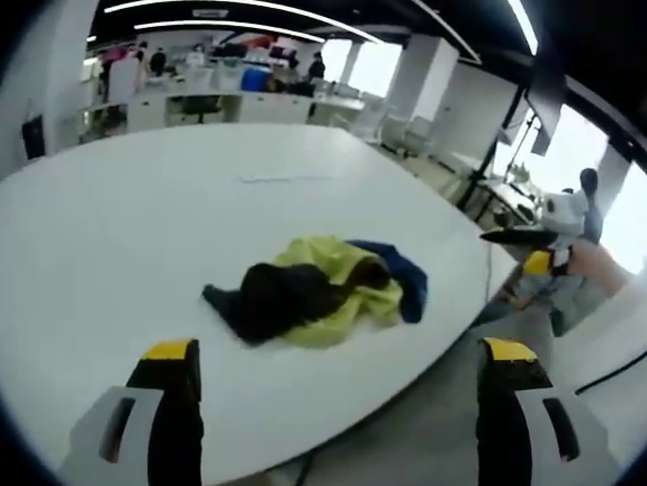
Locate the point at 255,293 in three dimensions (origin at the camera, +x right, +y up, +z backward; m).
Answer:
(-0.081, -0.059, -0.273)

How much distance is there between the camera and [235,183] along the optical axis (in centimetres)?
57.7

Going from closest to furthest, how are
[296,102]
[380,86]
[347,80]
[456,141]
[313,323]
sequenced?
[313,323] → [296,102] → [456,141] → [380,86] → [347,80]

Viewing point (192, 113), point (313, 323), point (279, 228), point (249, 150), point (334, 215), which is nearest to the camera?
point (313, 323)

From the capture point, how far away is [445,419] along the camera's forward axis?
0.250 meters

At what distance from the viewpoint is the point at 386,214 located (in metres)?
0.642

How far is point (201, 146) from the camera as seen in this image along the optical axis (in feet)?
2.358

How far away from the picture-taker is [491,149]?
0.803m

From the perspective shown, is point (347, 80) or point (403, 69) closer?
point (403, 69)

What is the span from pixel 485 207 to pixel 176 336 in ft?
7.017

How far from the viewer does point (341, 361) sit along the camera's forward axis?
29.8 cm

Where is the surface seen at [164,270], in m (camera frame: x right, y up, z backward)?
(-0.263, -0.045, -0.331)

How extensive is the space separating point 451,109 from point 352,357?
5514 millimetres

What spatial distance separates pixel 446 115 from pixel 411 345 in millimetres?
5461

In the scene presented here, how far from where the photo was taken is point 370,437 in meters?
0.231

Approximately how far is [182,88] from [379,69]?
17.380ft

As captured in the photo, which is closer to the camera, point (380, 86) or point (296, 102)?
point (296, 102)

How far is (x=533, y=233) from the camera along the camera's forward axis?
278mm

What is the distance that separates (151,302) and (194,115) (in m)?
3.262

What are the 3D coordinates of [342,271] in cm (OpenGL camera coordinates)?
(2.9, -4.4, -36.3)

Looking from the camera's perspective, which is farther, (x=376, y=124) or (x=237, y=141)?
(x=376, y=124)

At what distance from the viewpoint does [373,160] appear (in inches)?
39.06

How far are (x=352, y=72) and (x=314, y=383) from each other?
7432mm
